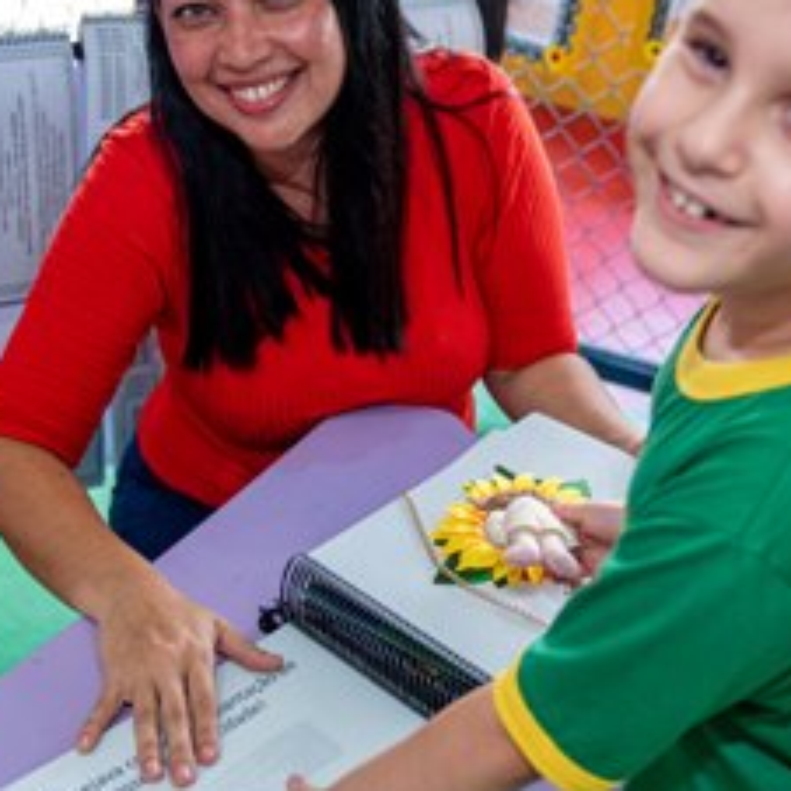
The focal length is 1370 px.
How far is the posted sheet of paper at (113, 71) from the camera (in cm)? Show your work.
Edges: (85, 17), (94, 145)
Physical span ≈ 14.5 cm
Span in the image = √((94 − 85)² + (145 − 17)²) = 128 px
Depth = focal length × physical span / span in the image = 1370 × 14.5 / 128 = 155.2 cm
